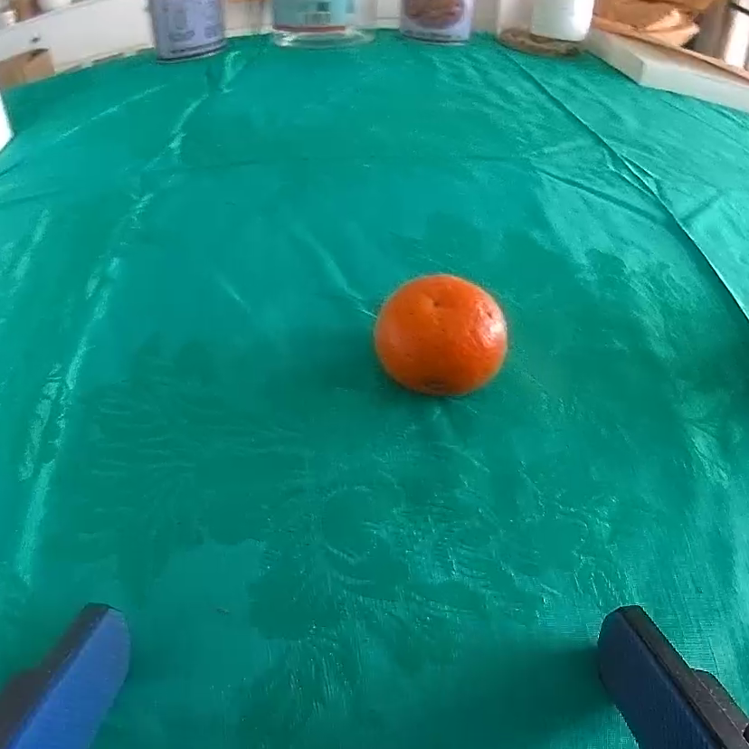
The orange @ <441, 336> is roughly 3.4 centimeters across.
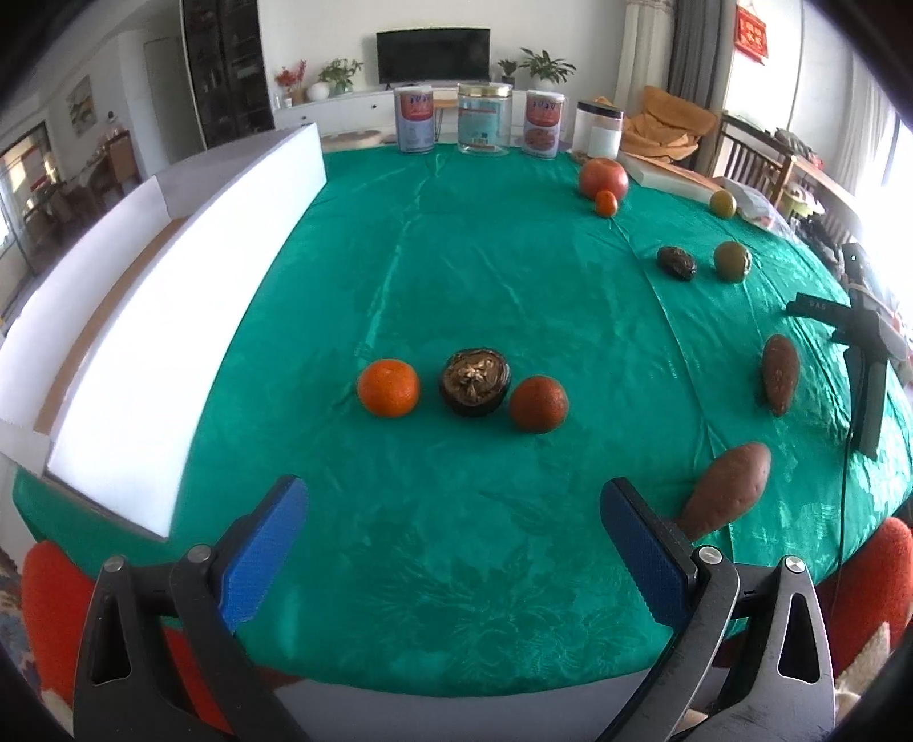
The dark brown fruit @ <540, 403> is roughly 3.2 centimeters across.
